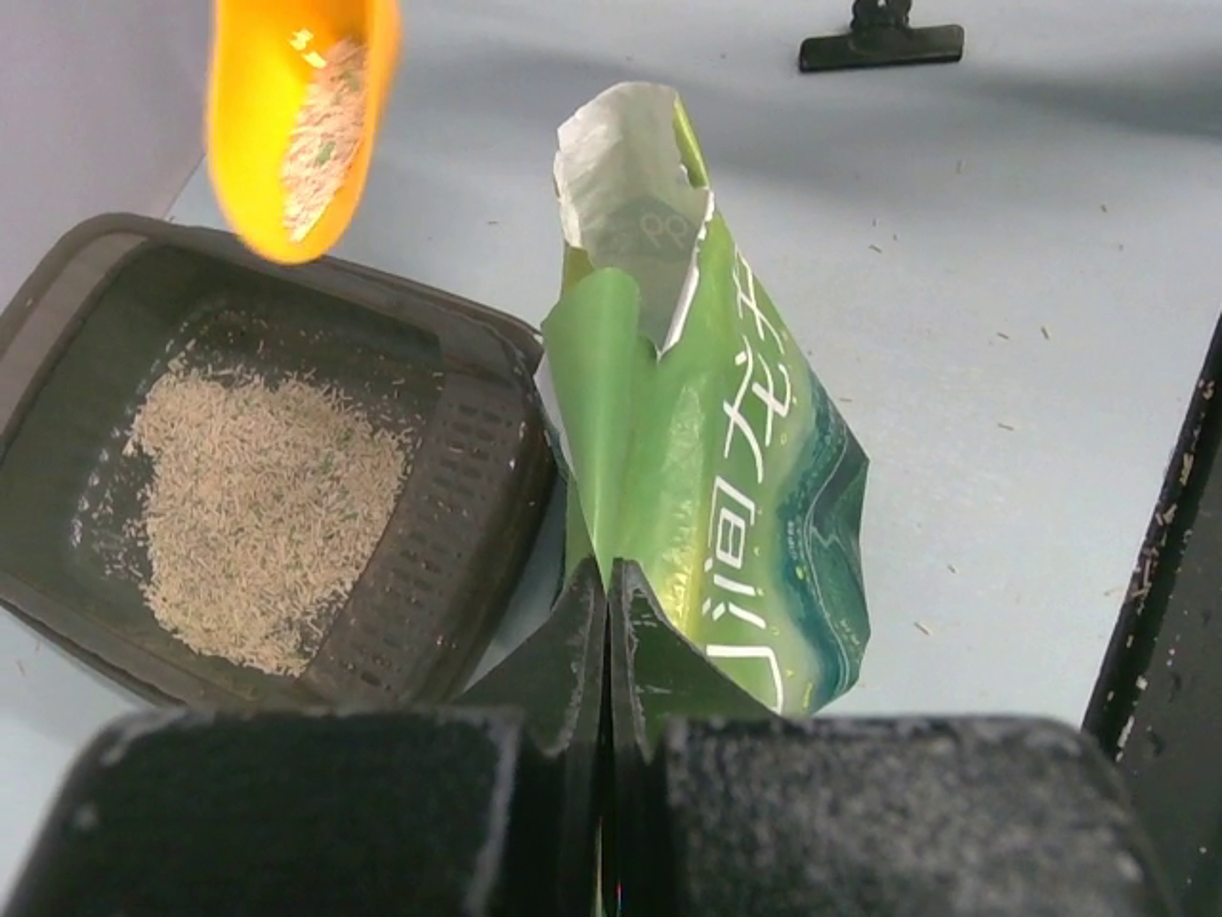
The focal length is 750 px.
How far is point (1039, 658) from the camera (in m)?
0.37
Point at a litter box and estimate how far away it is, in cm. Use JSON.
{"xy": [128, 287], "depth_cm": 47.5}
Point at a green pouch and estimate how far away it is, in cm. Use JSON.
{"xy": [680, 323], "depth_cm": 20.5}
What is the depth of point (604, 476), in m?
0.16
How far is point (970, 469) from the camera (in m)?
0.40
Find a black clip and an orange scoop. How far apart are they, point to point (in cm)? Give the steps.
Black clip: at (881, 39), depth ≈ 47.6 cm
Orange scoop: at (264, 39), depth ≈ 25.3 cm
Difference in the image plane ≈ 31.8 cm
Depth difference = 47.6 - 25.3 = 22.3 cm
Distance = √(difference in the image plane² + depth difference²) = √(31.8² + 22.3²) = 38.8 cm
